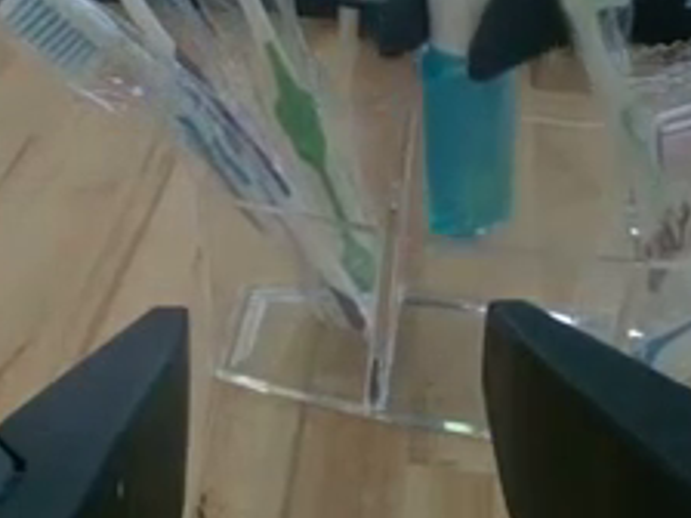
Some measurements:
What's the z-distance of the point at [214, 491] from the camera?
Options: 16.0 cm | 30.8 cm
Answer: 30.8 cm
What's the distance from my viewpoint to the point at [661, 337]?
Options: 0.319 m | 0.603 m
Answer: 0.319 m
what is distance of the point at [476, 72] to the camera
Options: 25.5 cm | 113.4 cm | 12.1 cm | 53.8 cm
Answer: 25.5 cm
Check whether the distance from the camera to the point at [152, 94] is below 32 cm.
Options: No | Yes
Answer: Yes
